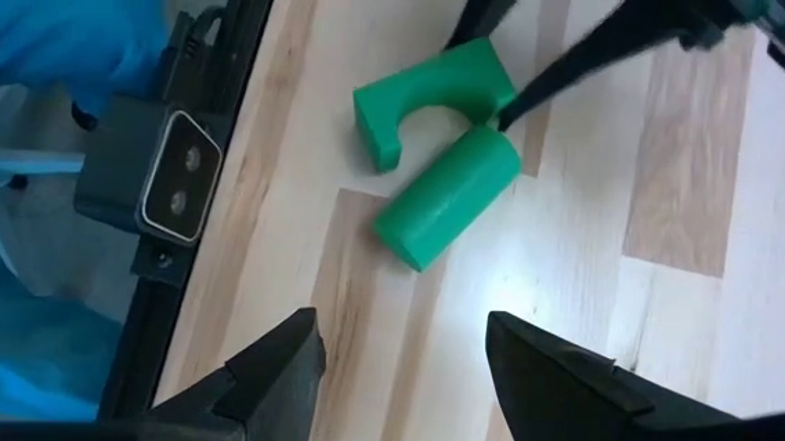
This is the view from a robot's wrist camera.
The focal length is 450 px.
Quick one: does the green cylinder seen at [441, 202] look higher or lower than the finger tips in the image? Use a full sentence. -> In the image, the green cylinder seen at [441, 202] appears higher than the finger tips.
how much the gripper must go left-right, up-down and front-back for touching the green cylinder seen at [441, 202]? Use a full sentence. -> To land the fingertips on the green cylinder seen at [441, 202], translate the gripper 20 mm right, 12 mm up and 77 mm forward.
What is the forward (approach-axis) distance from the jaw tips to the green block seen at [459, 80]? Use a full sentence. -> The approach depth from the fingertips to the green block seen at [459, 80] is about 105 mm.
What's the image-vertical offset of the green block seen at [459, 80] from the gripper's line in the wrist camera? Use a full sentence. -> The TCP, moving up or down in the tool frame to center on the green block seen at [459, 80], needs to go 57 mm up.
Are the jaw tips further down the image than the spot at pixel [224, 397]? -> No.
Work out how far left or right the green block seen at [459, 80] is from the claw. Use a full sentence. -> The horizontal offset in the image from the tool tip to the green block seen at [459, 80] is 30 mm right.
